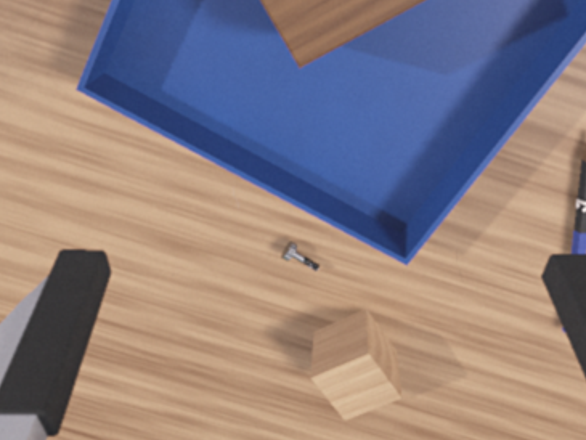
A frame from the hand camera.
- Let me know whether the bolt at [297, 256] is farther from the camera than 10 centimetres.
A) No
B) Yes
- B)
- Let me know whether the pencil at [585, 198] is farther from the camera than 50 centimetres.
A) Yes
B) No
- B)
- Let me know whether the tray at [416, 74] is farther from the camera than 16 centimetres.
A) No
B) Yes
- B)
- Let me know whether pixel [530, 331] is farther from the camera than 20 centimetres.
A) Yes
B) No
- A)
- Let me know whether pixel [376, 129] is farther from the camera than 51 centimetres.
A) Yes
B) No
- B)
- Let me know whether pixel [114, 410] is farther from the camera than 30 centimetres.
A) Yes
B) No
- A)
